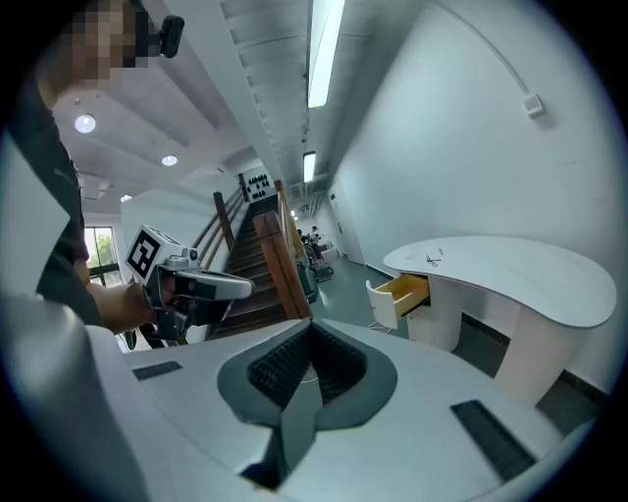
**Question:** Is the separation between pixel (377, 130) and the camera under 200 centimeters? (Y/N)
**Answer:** Y

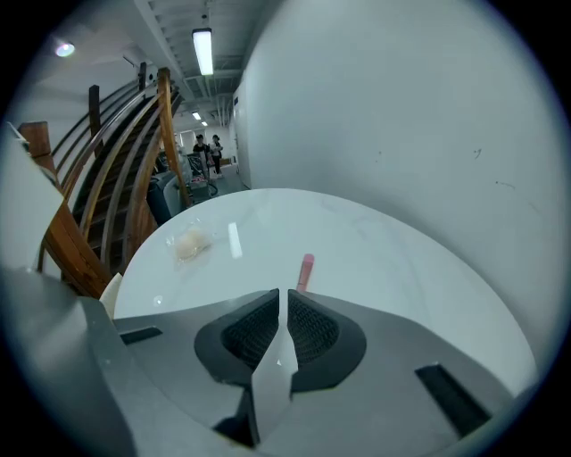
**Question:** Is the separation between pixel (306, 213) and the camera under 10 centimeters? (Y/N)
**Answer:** N

